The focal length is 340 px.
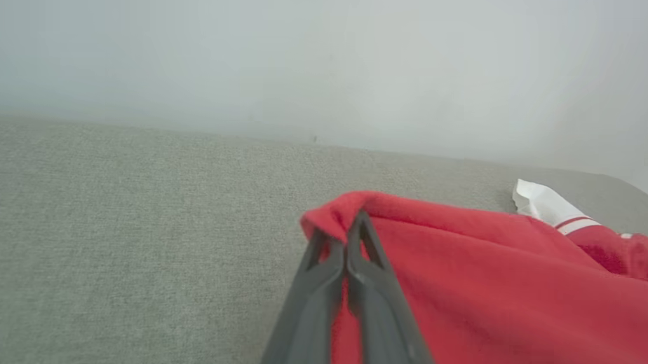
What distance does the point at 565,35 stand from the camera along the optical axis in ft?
1.679

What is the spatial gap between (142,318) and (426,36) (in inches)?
18.06

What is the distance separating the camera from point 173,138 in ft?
0.949

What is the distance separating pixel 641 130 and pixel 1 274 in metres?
1.017

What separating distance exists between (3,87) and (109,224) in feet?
1.075

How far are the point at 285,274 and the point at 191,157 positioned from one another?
0.423 feet

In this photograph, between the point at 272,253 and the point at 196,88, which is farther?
the point at 196,88

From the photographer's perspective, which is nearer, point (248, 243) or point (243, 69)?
point (248, 243)

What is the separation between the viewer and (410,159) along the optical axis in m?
0.382

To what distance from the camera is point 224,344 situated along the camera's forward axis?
0.514 feet

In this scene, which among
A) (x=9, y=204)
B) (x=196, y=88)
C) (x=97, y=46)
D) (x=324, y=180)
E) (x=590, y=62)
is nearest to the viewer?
(x=9, y=204)

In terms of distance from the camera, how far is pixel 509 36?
49.1 cm

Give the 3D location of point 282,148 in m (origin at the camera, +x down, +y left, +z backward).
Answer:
(-0.031, 0.038, -0.321)

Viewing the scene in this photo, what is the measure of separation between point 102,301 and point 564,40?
2.155ft

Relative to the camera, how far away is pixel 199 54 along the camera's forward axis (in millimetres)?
410

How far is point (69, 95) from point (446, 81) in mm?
497

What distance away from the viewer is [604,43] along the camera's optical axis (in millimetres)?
539

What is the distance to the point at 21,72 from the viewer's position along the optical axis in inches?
14.72

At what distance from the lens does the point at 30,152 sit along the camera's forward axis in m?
0.221

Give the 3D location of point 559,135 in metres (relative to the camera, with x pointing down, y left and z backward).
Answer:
(-0.091, -0.459, -0.648)

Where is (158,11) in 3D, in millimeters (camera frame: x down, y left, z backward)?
(-182, 176, -374)

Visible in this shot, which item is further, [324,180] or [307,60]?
[307,60]

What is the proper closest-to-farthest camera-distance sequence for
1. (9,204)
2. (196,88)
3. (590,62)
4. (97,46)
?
(9,204) < (97,46) < (196,88) < (590,62)
